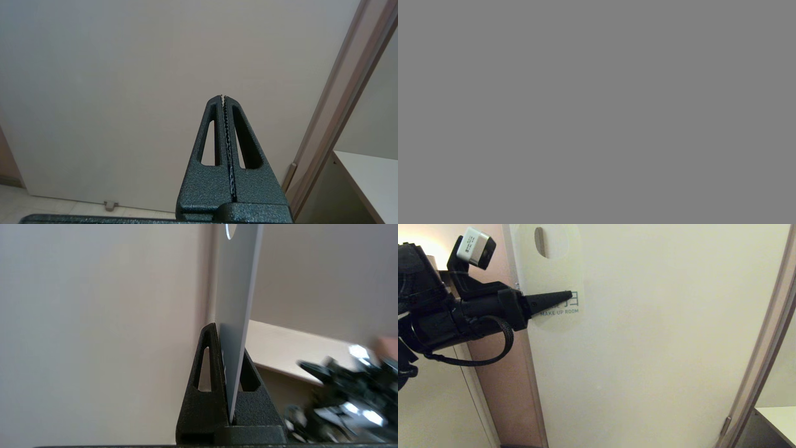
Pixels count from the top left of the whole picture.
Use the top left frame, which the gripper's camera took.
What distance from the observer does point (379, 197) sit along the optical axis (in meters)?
0.430

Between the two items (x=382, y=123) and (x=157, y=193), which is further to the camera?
(x=157, y=193)

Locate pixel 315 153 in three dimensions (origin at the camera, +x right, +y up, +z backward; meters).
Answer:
(0.319, -0.112, -0.571)

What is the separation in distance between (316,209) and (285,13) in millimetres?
586

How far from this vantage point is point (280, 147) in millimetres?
592

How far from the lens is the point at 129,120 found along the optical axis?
1.979 feet

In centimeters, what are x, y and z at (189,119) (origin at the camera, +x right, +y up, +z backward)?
(-2.6, -1.9, -58.0)

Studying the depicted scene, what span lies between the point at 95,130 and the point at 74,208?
0.369 metres

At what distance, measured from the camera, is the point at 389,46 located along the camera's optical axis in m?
0.415

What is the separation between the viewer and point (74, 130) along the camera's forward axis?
64.0cm

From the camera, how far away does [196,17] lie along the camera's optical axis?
460mm

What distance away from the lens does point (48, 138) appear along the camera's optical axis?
0.668 m

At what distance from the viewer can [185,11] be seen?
45.7 centimetres

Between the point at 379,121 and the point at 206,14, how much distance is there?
18.83 inches

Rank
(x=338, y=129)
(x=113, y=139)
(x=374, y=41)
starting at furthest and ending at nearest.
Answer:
(x=113, y=139) → (x=338, y=129) → (x=374, y=41)

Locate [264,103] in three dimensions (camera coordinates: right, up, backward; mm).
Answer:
(167, 22, -535)

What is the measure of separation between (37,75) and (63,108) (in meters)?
0.107

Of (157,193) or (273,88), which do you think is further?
(157,193)

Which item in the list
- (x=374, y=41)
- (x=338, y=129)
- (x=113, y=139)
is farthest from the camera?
(x=113, y=139)

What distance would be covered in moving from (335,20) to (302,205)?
0.532m

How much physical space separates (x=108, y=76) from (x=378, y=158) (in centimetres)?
73.0

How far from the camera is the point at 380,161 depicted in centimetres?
52.7
